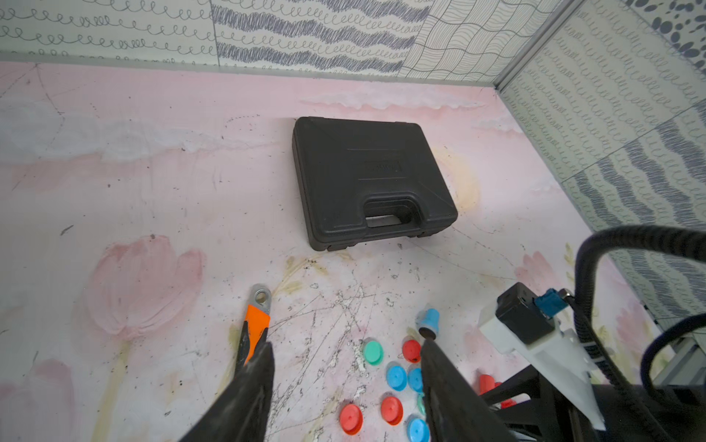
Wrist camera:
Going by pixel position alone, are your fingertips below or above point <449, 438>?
above
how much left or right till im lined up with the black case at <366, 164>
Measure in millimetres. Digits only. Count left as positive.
-27
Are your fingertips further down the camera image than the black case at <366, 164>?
yes
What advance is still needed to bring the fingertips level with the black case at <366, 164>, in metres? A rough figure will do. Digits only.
0.30
